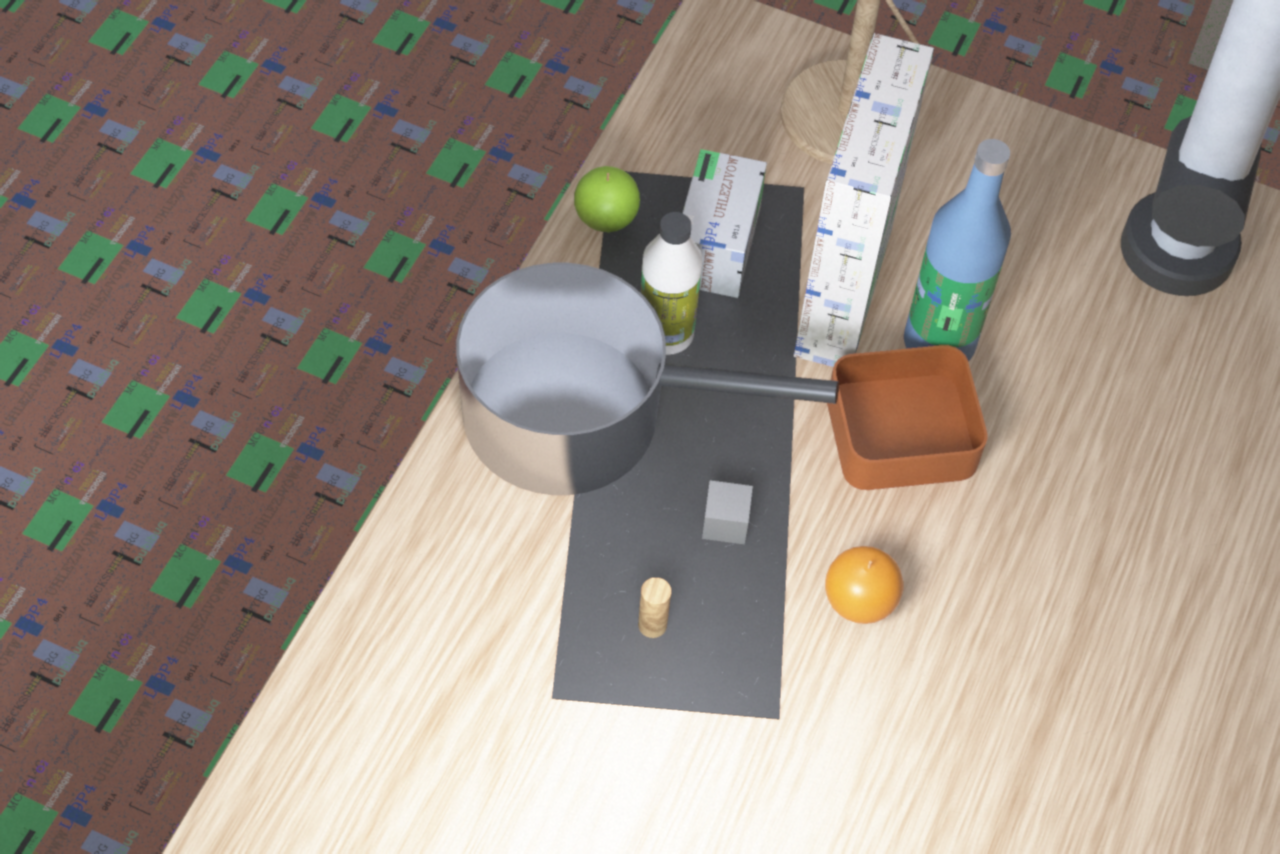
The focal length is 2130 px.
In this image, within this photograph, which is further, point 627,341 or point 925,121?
point 925,121

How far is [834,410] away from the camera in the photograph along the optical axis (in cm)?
212.0

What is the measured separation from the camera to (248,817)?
6.203 ft

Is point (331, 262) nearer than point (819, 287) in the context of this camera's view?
No

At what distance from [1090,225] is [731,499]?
551 mm

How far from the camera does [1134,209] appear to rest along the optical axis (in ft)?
7.423

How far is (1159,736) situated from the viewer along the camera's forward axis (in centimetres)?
197.2

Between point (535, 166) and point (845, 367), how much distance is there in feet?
3.637

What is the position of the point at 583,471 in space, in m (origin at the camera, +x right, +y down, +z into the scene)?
(-0.054, 0.043, 2.046)

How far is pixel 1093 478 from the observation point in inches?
83.47

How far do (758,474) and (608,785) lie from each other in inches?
14.19

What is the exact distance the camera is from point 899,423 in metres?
2.141

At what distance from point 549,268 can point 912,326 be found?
1.230 ft

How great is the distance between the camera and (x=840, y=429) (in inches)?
82.66

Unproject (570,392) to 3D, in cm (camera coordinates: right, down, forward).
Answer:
(-7.0, -3.5, 214.0)

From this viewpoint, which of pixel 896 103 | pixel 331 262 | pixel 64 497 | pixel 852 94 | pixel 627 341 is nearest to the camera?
pixel 896 103

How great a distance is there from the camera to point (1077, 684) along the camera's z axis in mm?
1997

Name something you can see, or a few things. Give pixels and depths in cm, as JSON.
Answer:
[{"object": "pot", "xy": [578, 378], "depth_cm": 214.9}, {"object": "box", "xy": [724, 216], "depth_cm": 217.5}]
